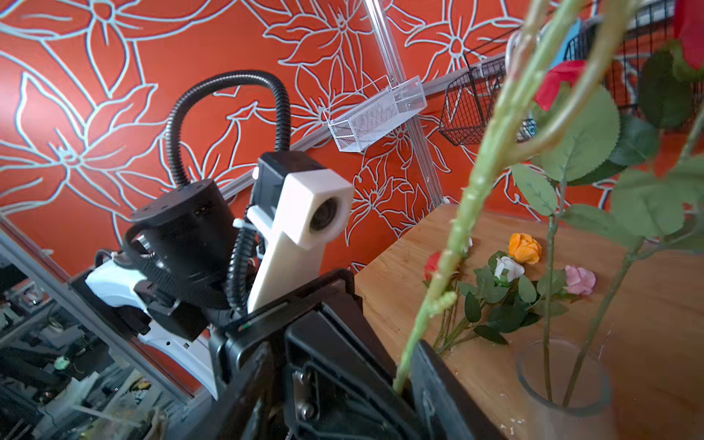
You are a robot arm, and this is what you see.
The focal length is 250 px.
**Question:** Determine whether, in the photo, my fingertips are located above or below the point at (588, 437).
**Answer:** above

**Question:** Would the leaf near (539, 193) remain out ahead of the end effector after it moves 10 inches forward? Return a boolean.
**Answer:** false

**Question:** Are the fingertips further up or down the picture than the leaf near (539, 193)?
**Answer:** down

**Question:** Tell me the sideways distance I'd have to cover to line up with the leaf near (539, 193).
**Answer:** right by 7 inches

